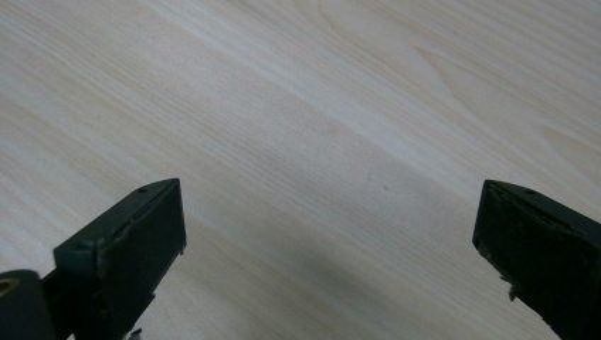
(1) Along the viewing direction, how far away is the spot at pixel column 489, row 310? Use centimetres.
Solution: 14.6 centimetres
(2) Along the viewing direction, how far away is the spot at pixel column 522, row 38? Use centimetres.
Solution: 19.7 centimetres
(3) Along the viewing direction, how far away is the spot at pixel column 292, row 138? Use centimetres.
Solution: 16.1 centimetres
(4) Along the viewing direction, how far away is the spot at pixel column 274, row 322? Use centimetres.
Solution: 13.6 centimetres
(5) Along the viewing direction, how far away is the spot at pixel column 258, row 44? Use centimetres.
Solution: 17.6 centimetres
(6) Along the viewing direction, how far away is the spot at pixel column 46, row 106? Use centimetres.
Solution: 15.3 centimetres
